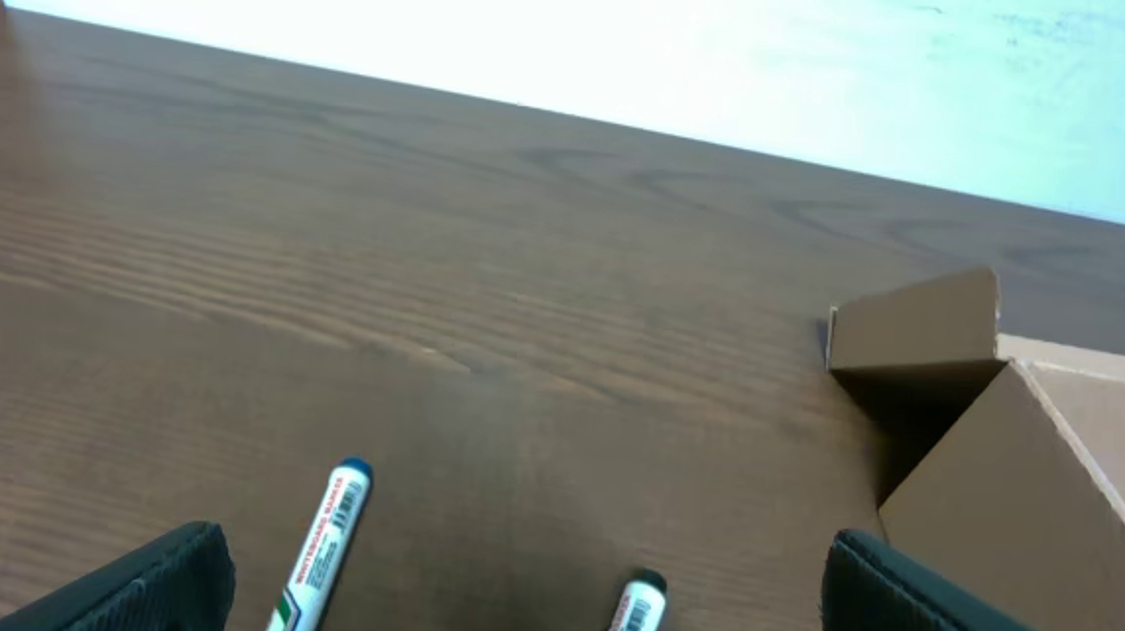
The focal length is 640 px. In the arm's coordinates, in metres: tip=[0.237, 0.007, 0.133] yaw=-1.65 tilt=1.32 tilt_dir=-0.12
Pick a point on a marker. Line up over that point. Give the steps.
Marker: at (305, 580)
Where the gripper would land: below the image
Offset right in the image ≈ -0.056 m
Offset up in the image ≈ 0.060 m
Image right, in the arm's axes = (cos(yaw), sin(yaw)) = (cos(-1.65), sin(-1.65)) = (-0.079, -0.997)
Image up, in the arm's axes = (-sin(yaw), cos(yaw)) = (0.997, -0.079)
Move = offset right × image right + offset up × image up = -0.056 × (-0.079, -0.997) + 0.060 × (0.997, -0.079) = (0.064, 0.051) m
Target = tip + move = (0.237, 0.007) + (0.064, 0.051) = (0.301, 0.058) m
Distance to move = √(0.064² + 0.051²) = 0.082 m
Lined up before the move (within 0.02 m)? 0.082 ≥ 0.02, so no
